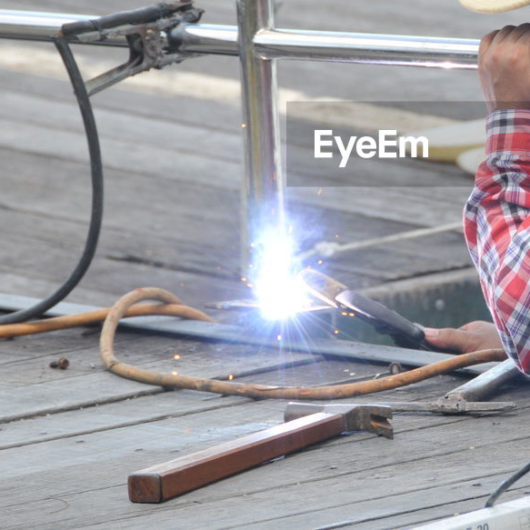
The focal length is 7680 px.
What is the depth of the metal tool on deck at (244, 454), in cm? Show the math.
Edges: (127, 481), (388, 408)
Physical span: about 27.6 cm
Apparent span = sqrt((388 - 127)^2 + (481 - 408)^2) = 271 px
Depth = focal length * physical span / apparent span = 7680 * 27.6 / 271 = 782.2 cm
